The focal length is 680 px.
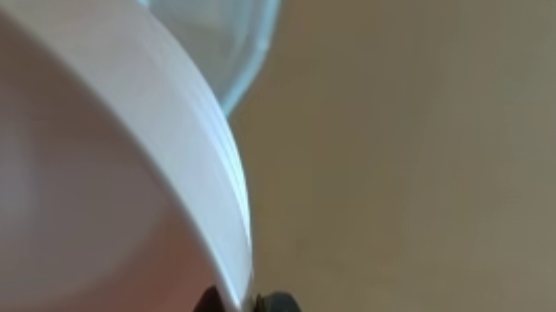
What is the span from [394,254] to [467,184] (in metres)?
0.150

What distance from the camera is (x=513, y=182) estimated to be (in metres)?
0.726

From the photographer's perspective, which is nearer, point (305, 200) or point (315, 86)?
point (315, 86)

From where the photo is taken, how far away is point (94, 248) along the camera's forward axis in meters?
0.145

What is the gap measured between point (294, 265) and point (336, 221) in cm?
11.4

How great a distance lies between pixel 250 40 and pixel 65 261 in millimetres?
289

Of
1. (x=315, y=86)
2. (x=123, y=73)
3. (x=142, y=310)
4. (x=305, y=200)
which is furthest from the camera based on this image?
(x=305, y=200)

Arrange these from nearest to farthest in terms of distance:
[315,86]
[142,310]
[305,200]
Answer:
[142,310] → [315,86] → [305,200]

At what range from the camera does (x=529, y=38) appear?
62.4cm

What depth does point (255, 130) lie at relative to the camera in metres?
0.813

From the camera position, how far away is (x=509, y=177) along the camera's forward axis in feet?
2.377

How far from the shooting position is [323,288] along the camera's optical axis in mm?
938

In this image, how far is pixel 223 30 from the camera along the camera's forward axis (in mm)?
425

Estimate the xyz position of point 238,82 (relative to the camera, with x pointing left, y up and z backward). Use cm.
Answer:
(2.5, 4.6, -41.4)

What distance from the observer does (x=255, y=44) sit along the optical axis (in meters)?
0.420

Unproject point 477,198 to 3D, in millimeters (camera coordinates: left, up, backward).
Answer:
(-217, -45, -756)

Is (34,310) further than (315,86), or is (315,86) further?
(315,86)

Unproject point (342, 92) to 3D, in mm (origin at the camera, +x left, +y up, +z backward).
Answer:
(-69, 70, -735)

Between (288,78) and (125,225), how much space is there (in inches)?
24.33

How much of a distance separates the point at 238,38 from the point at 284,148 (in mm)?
400

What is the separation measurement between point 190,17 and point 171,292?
1.058 feet

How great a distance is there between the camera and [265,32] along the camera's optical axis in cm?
41.9

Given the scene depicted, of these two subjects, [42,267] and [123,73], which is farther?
[42,267]
